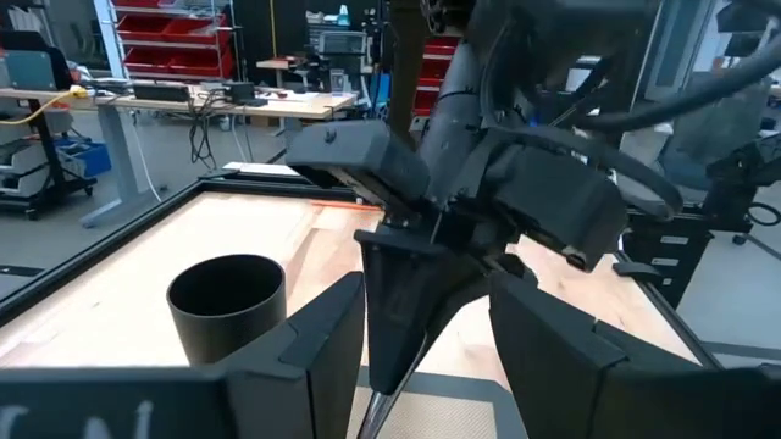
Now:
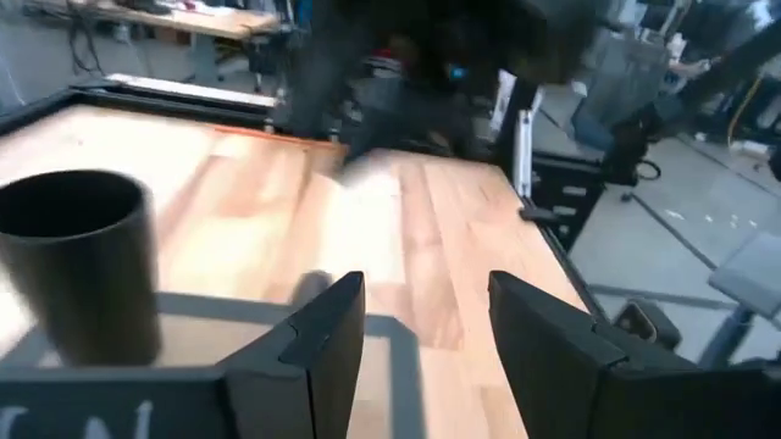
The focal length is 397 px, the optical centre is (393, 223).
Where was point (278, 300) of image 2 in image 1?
hidden
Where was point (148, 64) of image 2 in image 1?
[249, 147]
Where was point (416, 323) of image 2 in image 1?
hidden
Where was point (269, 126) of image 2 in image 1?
[359, 198]
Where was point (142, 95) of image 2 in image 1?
[253, 179]
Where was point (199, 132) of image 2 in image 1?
[301, 208]
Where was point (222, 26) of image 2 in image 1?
[310, 109]
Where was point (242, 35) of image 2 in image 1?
[325, 115]
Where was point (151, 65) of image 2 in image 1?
[251, 148]
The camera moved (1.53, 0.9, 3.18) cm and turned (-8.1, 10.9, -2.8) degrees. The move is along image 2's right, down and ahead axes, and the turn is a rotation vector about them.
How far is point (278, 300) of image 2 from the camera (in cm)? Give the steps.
In image 1: hidden, so can't triangulate
Estimated depth: about 35.9 cm
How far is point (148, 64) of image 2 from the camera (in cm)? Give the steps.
In image 1: (249, 147)
Lens distortion: small
Without the rotation = (249, 147) rotated by (8.1, -10.9, 2.8) degrees = (153, 66)
Shift in x = 153 - 148 = 5 px, too small to triangulate
Estimated depth: about 279.0 cm
